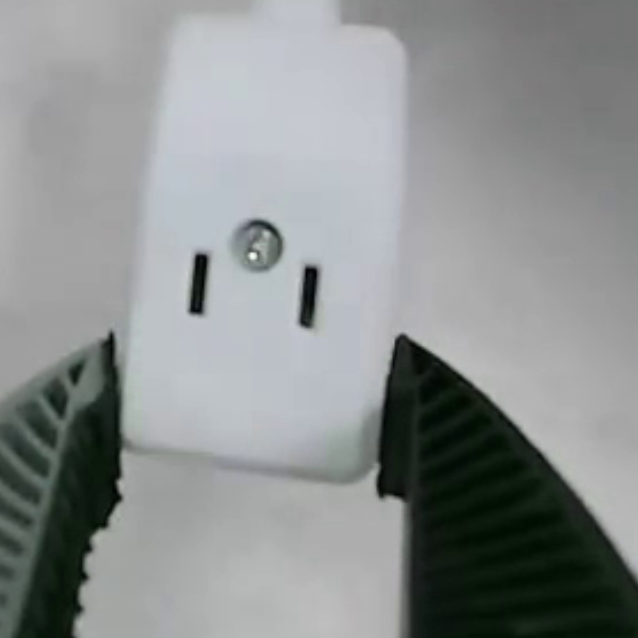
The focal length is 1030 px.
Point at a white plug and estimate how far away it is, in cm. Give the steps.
Position in the image: (260, 340)
Endpoints: (145, 199), (398, 228)
Apparent size = sqrt((398 - 145)**2 + (228 - 199)**2) = 255 px
True size ~ 2.7 cm
Distance = focal length * true size / apparent size = 1030 * 2.7 / 255 = 10.9 cm
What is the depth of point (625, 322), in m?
0.163
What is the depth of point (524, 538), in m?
0.090
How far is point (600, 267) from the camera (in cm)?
16.2
